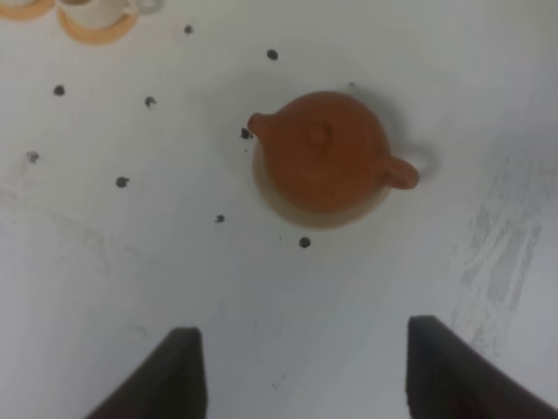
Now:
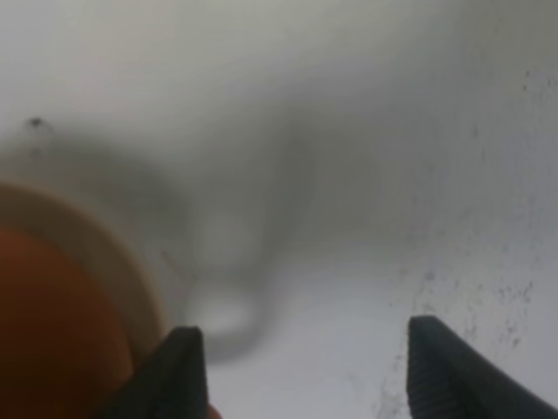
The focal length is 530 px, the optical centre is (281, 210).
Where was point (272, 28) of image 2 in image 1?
[446, 55]
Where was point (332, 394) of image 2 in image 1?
[457, 202]
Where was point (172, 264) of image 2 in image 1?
[395, 139]
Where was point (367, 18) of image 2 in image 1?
[486, 54]
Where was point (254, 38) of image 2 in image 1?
[438, 58]
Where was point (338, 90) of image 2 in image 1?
[472, 79]
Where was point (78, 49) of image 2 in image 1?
[371, 58]
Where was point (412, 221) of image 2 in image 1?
[501, 134]
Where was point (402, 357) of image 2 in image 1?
[492, 191]
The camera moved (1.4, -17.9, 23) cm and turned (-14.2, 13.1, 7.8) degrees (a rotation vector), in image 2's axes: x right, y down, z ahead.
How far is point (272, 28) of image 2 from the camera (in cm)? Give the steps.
In image 1: (446, 55)
Lens distortion: small
With the camera's turn undone = (446, 55) rotated by (14.2, -13.1, -7.8) degrees = (298, -107)
Shift in y = -107 - 28 = -135 px
Pixels from centre = -107 - 210 = -317 px
Depth = (focal length * move down - pixels from centre * move ahead) / shift = (530 * (-17.9) - (-317) * 23) / (-135) = (-9487 - (-7291)) / (-135) = -2196 / (-135) = 16.3 cm
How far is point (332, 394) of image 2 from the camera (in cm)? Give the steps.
In image 1: (457, 202)
Lens distortion: small
With the camera's turn undone = (457, 202) rotated by (14.2, -13.1, -7.8) degrees = (322, 55)
Shift in y = 55 - 394 = -339 px
Pixels from centre = 55 - 210 = -155 px
Depth = (focal length * move down - pixels from centre * move ahead) / shift = (530 * (-17.9) - (-155) * 23) / (-339) = (-9487 - (-3565)) / (-339) = -5922 / (-339) = 17.5 cm
